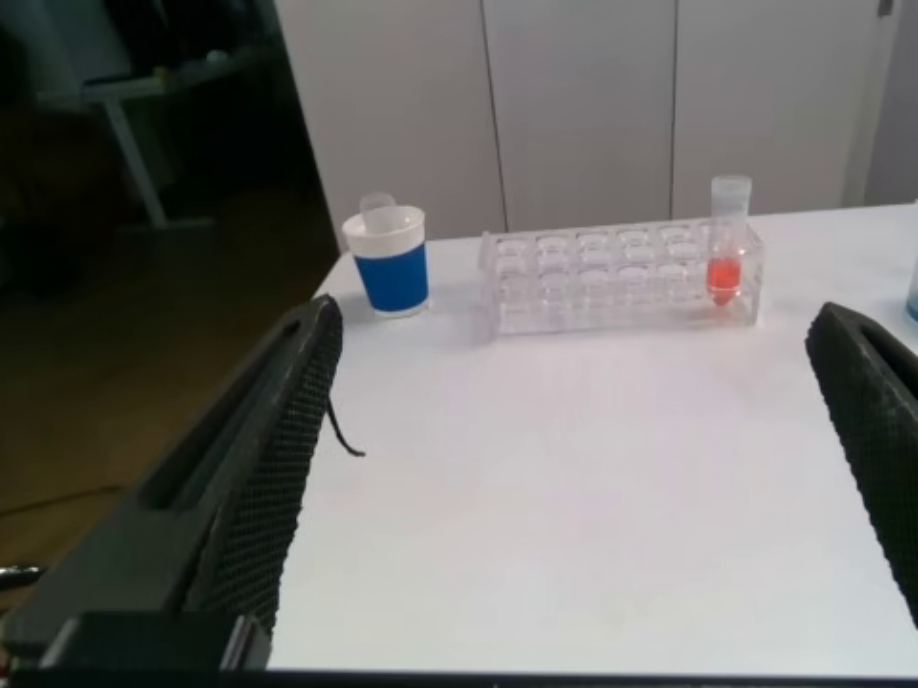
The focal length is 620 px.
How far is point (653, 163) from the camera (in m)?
1.425
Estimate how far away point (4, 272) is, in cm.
291.0
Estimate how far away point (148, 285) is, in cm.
269.6
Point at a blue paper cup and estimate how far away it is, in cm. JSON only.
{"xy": [389, 255], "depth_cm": 56.6}
